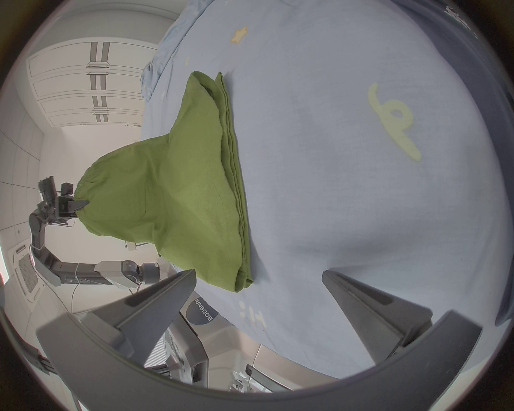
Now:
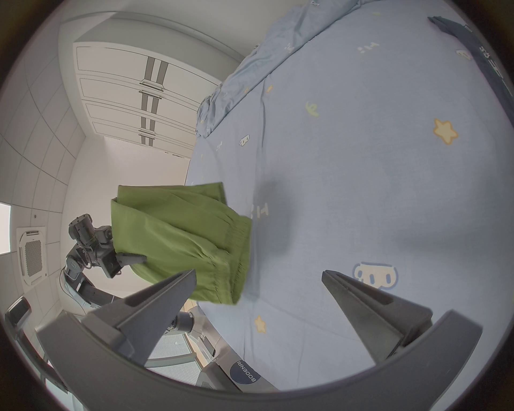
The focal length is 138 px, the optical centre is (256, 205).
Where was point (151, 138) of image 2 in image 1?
[105, 114]
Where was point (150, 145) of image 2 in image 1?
[105, 121]
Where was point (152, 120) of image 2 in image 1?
[103, 97]
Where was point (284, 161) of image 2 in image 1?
[171, 103]
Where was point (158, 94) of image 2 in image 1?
[104, 71]
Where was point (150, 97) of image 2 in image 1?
[98, 76]
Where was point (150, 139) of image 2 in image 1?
[104, 115]
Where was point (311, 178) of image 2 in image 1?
[177, 107]
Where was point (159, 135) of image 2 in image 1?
[112, 108]
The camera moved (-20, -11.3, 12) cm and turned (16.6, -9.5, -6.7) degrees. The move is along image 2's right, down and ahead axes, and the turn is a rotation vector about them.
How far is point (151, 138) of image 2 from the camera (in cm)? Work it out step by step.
Match in image 1: (105, 114)
Lens distortion: too large to triangulate
Depth by eye ≈ 157.0 cm
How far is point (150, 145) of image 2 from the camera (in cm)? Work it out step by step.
Match in image 1: (105, 121)
Lens distortion: too large to triangulate
Depth by eye ≈ 173.2 cm
